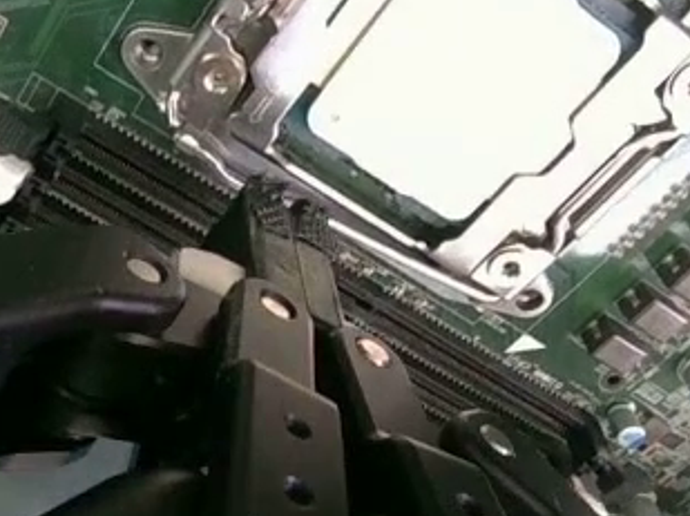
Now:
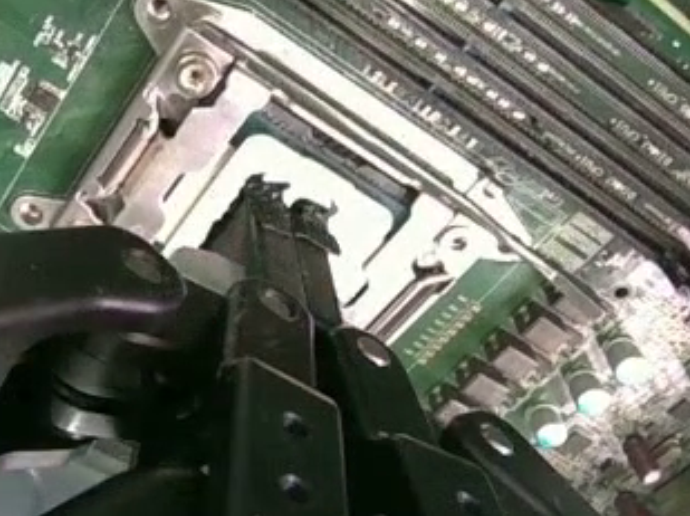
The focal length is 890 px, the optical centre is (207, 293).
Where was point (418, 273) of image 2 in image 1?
[635, 131]
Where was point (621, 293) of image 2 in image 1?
out of view
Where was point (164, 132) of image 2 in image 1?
out of view
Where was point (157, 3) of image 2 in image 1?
out of view
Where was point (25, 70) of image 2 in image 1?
out of view
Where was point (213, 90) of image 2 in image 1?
out of view
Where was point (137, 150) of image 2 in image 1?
out of view
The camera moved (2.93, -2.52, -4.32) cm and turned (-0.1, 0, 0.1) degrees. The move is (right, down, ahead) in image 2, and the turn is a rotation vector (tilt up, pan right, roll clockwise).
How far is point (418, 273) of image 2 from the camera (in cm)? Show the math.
Match in image 1: (635, 131)
Lens distortion: small
With the camera's turn undone = (635, 131) rotated by (0.1, 0, -0.1) degrees = (635, 129)
Disparity in x = 635 - 418 = 217 px
Pixels from centre = 635 - 207 = 428 px
Depth = (focal length * move right - pixels from centre * move ahead) / disparity = (890 * 2.93 - 428 * (-4.32)) / 217 = (2607.7 - (-1848.96)) / 217 = 4456.66 / 217 = 20.5 cm
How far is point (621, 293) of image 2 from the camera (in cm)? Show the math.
Match in image 1: out of view, so can't triangulate
Estimated depth ≈ 20.8 cm
